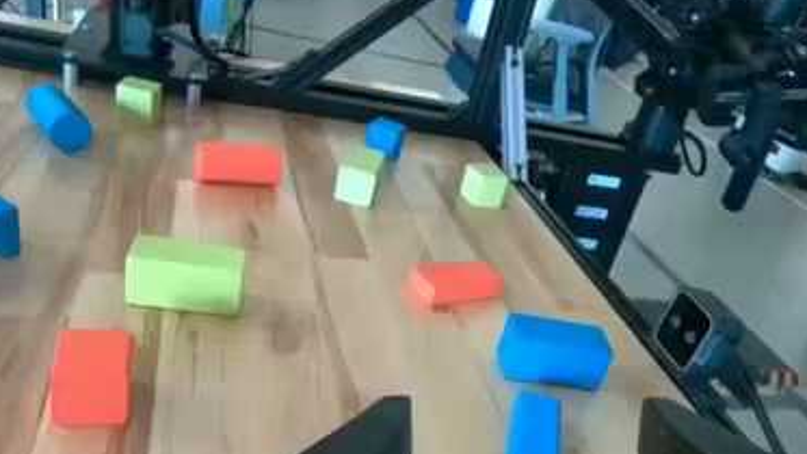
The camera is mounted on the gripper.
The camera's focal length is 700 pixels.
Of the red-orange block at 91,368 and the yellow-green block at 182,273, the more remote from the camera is the yellow-green block.
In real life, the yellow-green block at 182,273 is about 2.4 inches long.
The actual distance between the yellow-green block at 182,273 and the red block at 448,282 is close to 6.8 inches.
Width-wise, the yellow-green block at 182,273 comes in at 1.5 inches.
